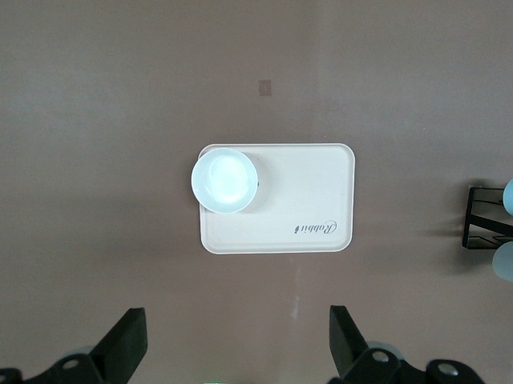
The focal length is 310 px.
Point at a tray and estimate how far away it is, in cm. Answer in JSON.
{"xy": [304, 200], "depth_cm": 62.6}
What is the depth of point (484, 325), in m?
0.687
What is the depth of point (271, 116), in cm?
59.8
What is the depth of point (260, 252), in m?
0.639
